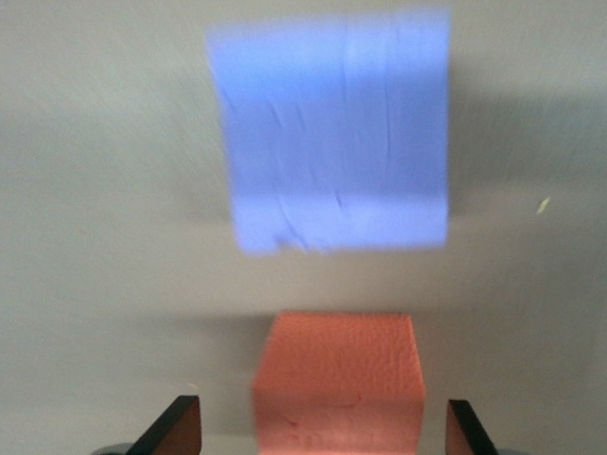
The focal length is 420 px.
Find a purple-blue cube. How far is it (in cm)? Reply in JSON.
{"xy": [333, 103], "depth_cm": 11.0}
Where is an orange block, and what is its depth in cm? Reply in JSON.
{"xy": [338, 385], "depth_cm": 14.1}
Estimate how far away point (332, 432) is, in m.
0.141
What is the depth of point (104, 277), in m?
0.191
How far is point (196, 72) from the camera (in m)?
0.163
